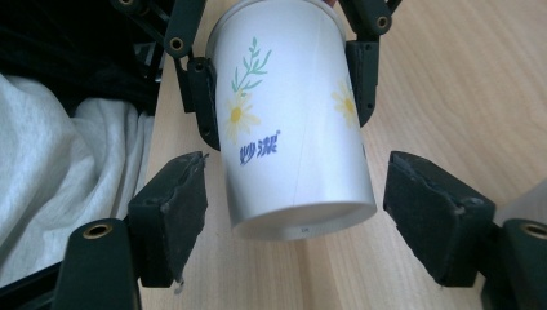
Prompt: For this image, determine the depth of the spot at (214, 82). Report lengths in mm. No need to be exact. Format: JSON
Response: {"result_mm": 118}

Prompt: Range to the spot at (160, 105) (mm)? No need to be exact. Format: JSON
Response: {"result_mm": 277}

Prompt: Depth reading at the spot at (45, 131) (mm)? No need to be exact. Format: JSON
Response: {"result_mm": 181}

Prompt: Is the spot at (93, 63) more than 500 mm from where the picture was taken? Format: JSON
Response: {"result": false}

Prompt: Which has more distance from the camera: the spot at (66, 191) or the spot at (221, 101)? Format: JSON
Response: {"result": "spot at (66, 191)"}

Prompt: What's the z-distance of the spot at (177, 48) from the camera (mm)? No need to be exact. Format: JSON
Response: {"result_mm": 114}

